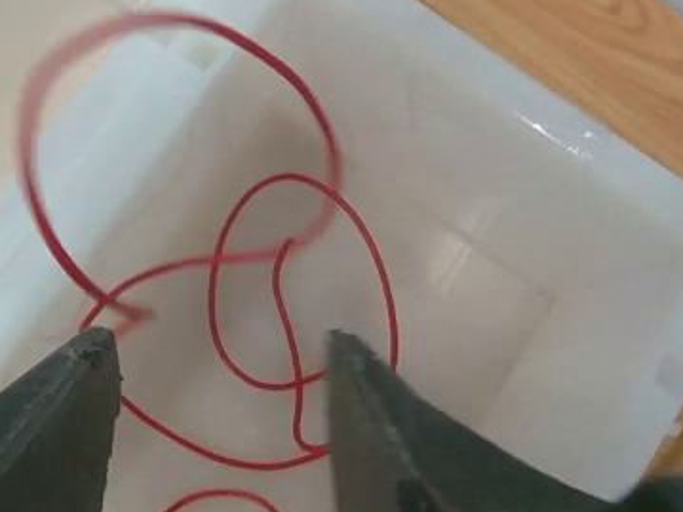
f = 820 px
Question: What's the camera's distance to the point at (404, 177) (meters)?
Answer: 0.226 meters

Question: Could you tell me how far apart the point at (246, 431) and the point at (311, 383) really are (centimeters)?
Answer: 2.2 centimeters

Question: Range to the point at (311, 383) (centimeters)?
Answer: 22.8 centimeters

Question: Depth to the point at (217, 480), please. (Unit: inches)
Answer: 8.7 inches

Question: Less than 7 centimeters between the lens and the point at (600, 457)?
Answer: no

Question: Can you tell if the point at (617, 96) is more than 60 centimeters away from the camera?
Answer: no

